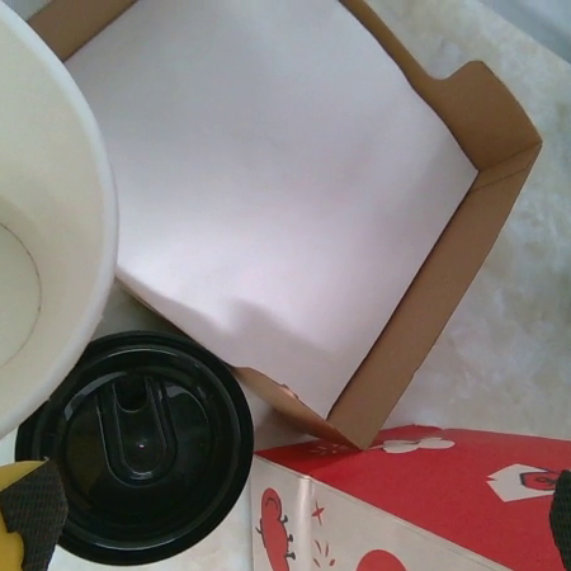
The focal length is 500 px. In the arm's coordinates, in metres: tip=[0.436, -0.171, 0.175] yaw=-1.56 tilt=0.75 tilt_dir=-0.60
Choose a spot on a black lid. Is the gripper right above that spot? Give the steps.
Black lid: at (144, 430)
Spot straight below the gripper: (154, 426)
Gap right in the picture: about -0.005 m
Gap up in the picture: about -0.002 m
Picture right, in the arm's axes = (cos(yaw), sin(yaw)) = (cos(-1.56), sin(-1.56)) = (0.011, -1.000)
Picture up, in the arm's axes = (-sin(yaw), cos(yaw)) = (1.000, 0.011)
Move = gap right * picture right + gap up * picture up = -0.005 * (0.011, -1.000) + (-0.002) * (1.000, 0.011) = (-0.002, 0.005) m
Goal = tip + move = (0.436, -0.171) + (-0.002, 0.005) = (0.434, -0.166) m
Distance to move = sqrt((-0.002)^2 + 0.005^2) = 0.005 m
Lined up (within 0.02 m)? 0.005 < 0.02, so yes
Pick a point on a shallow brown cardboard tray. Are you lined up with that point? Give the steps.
Shallow brown cardboard tray: at (491, 126)
Spot straight below the gripper: (154, 426)
Gap right in the picture: about 0.182 m
Gap up in the picture: about 0.170 m
Picture right, in the arm's axes = (cos(yaw), sin(yaw)) = (cos(-1.56), sin(-1.56)) = (0.011, -1.000)
Picture up, in the arm's axes = (-sin(yaw), cos(yaw)) = (1.000, 0.011)
Move = gap right * picture right + gap up * picture up = 0.182 * (0.011, -1.000) + 0.170 * (1.000, 0.011) = (0.172, -0.180) m
Goal = tip + move = (0.436, -0.171) + (0.172, -0.180) = (0.608, -0.351) m
Distance to move = sqrt(0.172^2 + (-0.180)^2) = 0.249 m
Lined up (within 0.02 m)? 0.249 >= 0.02, so no
